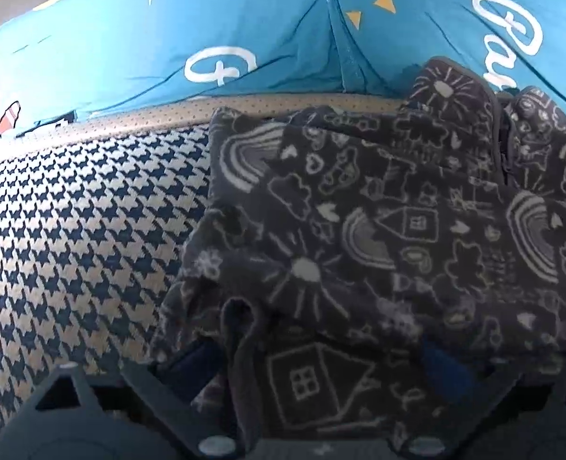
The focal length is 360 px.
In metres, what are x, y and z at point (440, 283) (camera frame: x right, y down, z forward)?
(0.077, 0.026, 0.160)

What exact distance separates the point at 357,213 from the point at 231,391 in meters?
0.119

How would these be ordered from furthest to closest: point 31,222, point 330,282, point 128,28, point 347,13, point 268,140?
point 128,28 → point 347,13 → point 31,222 → point 268,140 → point 330,282

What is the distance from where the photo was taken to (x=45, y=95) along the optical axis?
35.3 cm

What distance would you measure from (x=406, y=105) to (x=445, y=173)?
0.071m

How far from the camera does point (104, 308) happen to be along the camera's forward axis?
0.631 feet

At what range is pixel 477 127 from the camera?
22.5 centimetres

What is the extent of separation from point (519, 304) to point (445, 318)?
0.046m

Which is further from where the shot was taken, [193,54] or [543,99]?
[193,54]

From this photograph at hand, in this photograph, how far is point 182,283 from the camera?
17.2 centimetres

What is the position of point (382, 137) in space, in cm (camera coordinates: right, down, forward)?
(6.4, -6.2, 22.0)

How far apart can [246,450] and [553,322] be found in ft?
0.520

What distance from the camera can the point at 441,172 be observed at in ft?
0.681

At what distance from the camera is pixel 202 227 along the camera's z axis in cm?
17.8

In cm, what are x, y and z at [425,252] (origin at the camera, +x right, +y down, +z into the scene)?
(7.5, 1.1, 17.7)

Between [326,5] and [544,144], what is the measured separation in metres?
0.231

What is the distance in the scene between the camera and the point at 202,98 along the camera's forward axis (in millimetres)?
336

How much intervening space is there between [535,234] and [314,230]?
0.138m

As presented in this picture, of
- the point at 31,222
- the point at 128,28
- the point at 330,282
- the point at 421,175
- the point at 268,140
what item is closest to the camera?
the point at 330,282

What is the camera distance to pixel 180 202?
246mm

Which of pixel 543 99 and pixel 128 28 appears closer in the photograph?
pixel 543 99

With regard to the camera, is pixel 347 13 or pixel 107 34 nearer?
pixel 347 13

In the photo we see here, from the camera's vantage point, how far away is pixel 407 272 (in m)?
0.168
